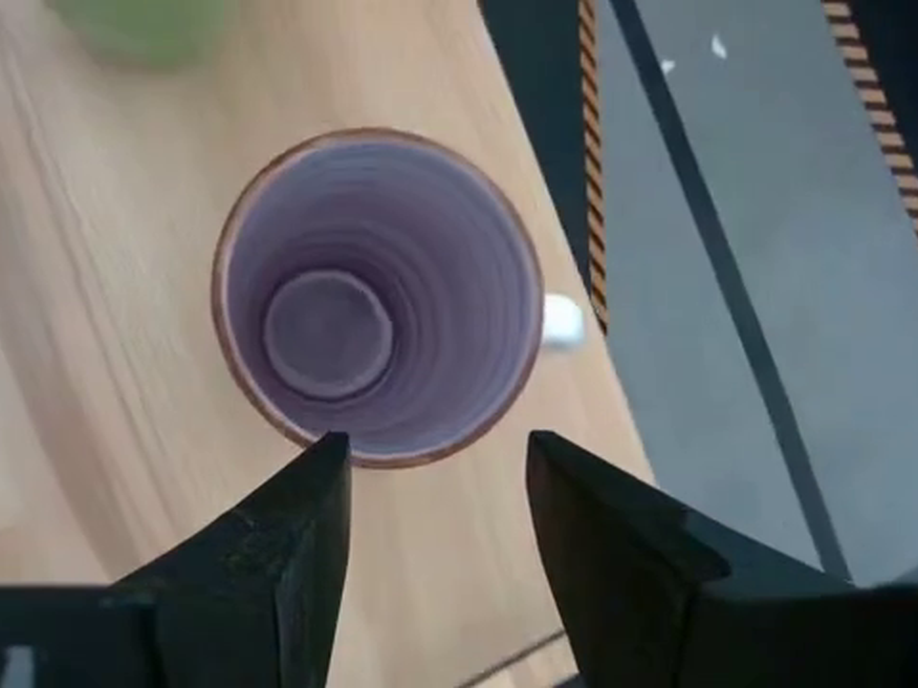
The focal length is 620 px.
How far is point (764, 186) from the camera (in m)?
1.560
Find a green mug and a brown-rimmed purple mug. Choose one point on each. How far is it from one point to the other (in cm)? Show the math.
Green mug: at (144, 31), depth ≈ 39.0 cm
Brown-rimmed purple mug: at (385, 312), depth ≈ 26.0 cm
Offset in the image plane ≈ 24.0 cm
Depth offset = 39.0 − 26.0 = 13.0 cm
Distance = √(offset in the image plane² + depth offset²) = √(24.0² + 13.0²) = 27.3 cm
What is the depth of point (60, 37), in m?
0.378
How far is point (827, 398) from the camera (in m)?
1.540
